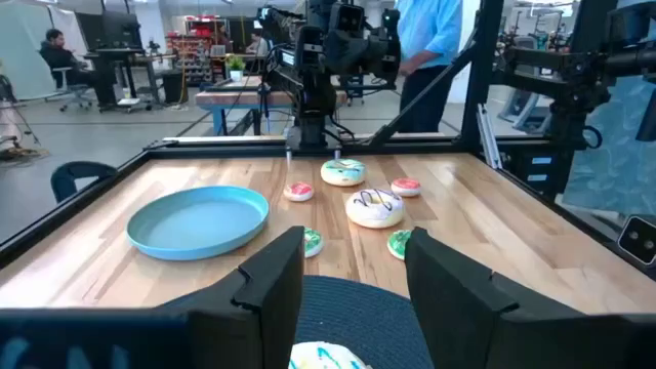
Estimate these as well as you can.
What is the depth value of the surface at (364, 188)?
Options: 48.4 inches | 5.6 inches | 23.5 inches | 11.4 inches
23.5 inches

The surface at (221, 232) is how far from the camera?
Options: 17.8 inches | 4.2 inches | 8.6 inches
17.8 inches

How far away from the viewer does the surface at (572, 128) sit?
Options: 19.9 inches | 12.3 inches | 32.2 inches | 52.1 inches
32.2 inches

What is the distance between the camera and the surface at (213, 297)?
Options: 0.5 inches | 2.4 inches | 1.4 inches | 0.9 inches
2.4 inches

